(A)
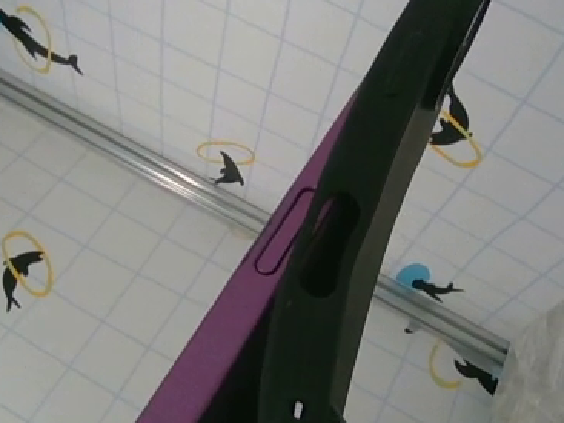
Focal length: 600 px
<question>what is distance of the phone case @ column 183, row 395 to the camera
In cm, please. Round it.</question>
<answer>8 centimetres</answer>
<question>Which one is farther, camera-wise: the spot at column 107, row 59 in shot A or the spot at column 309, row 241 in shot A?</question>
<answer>the spot at column 107, row 59 in shot A</answer>
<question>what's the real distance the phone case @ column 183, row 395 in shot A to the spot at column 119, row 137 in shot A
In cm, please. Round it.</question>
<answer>93 centimetres</answer>
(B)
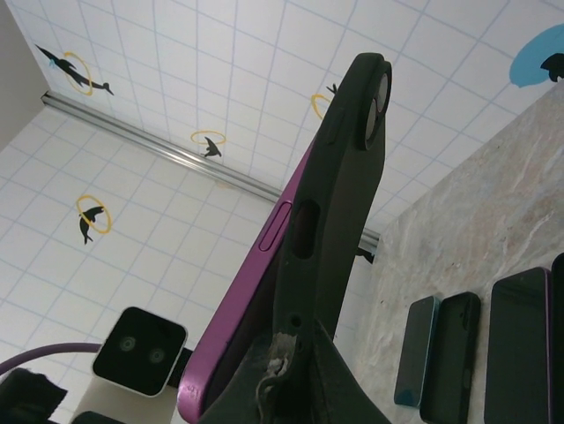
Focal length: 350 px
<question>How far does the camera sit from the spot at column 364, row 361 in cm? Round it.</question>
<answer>64 centimetres</answer>
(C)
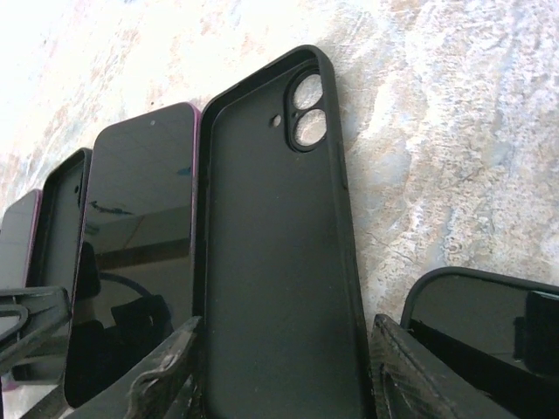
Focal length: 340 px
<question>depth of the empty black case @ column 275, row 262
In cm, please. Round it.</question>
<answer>13 centimetres</answer>
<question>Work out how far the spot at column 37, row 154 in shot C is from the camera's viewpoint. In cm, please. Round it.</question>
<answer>32 centimetres</answer>
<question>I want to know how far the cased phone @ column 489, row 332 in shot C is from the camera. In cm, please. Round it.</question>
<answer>9 centimetres</answer>
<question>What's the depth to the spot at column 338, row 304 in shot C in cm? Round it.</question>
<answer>11 centimetres</answer>
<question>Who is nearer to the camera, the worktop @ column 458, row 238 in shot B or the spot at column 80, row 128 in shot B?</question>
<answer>the worktop @ column 458, row 238 in shot B</answer>
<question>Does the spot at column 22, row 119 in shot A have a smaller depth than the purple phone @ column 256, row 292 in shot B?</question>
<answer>no</answer>
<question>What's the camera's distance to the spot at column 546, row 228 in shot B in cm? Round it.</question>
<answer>35 centimetres</answer>
